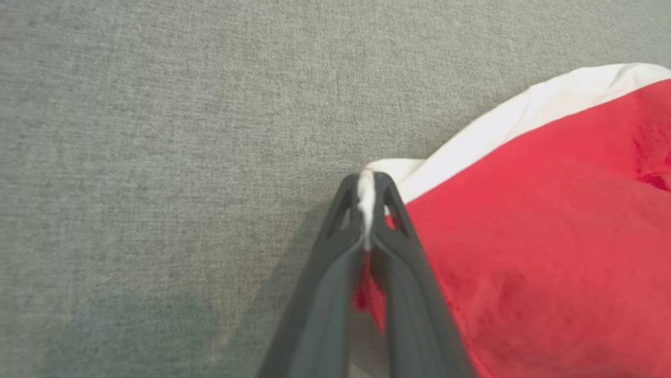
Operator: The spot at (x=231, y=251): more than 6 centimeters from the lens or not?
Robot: Yes.
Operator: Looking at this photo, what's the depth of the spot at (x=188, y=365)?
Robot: 10.3 centimeters.
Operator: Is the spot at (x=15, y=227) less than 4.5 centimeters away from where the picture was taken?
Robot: No.
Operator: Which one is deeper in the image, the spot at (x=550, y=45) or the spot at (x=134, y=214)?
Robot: The spot at (x=550, y=45).
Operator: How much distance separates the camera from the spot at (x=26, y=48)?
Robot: 10.7 centimeters.
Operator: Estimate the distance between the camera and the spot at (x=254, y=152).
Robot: 12.1 centimeters.
